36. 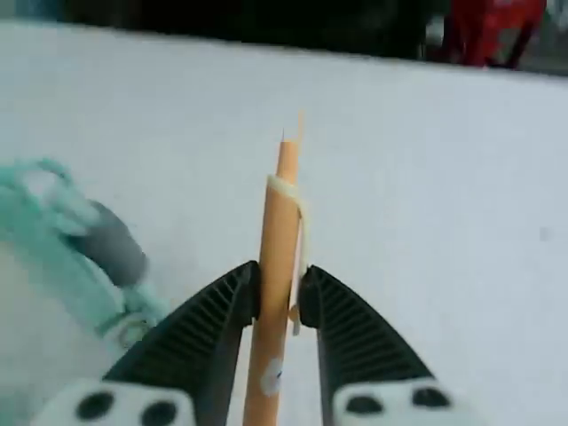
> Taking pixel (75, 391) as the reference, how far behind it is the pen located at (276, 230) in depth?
56 millimetres
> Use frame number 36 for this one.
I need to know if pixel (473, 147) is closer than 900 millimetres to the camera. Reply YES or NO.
YES
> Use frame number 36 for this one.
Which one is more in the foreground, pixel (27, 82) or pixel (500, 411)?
Pixel (500, 411)
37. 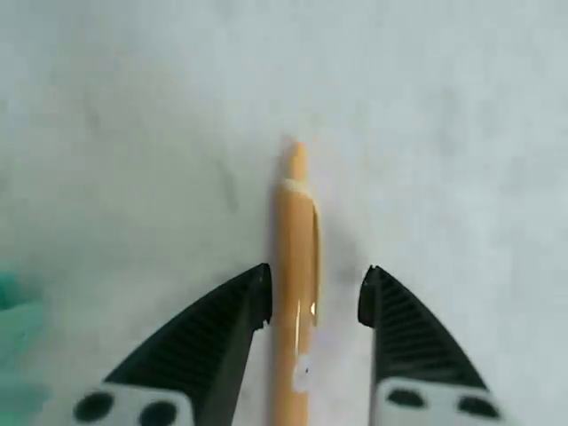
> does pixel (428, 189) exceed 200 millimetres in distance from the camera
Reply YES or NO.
NO
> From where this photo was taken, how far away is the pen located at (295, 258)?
135 millimetres
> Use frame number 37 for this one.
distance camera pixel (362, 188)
133 millimetres
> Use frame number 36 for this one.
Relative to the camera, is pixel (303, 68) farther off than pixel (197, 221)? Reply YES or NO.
YES
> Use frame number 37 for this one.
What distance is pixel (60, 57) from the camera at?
130 millimetres
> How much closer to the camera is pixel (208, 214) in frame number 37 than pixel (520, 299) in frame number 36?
158 millimetres
